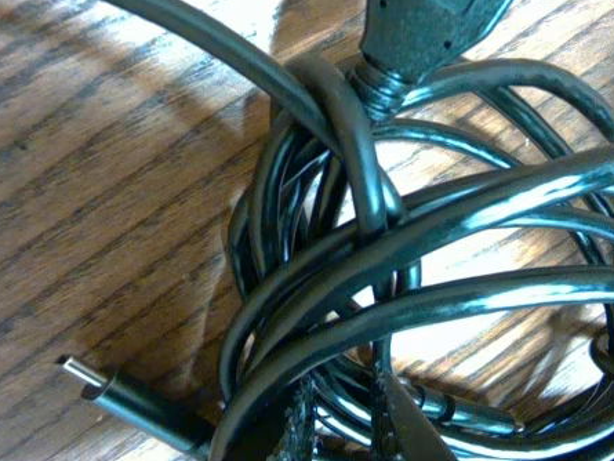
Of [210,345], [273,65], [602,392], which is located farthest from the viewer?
[602,392]

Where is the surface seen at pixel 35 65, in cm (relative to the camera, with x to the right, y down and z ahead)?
(-4.1, -2.5, 7.2)

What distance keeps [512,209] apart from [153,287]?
0.210 feet

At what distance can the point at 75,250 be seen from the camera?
0.080 meters

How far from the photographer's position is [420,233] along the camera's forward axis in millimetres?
63

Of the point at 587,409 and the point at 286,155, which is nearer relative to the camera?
the point at 286,155

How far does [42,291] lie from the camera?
8.1 centimetres

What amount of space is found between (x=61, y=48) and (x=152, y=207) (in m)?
0.028

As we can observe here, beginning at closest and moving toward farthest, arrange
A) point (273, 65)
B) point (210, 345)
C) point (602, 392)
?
point (273, 65), point (210, 345), point (602, 392)

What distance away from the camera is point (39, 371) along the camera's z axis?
0.276 feet

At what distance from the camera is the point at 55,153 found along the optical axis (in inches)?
2.98

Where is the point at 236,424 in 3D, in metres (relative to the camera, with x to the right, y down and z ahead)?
(-0.011, 0.030, 0.071)

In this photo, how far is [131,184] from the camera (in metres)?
0.080

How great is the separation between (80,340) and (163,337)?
1.4cm

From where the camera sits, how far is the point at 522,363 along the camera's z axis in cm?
12.1

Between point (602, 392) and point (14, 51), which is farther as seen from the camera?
point (602, 392)

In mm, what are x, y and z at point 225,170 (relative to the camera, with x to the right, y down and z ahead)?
(-15, -11, 84)

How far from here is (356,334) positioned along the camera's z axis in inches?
2.63

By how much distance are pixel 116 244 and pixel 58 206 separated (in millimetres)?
11

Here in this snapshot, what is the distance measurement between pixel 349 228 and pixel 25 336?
0.196 feet

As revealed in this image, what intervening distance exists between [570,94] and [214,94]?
0.076 metres

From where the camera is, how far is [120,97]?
0.076m

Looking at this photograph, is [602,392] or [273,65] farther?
[602,392]
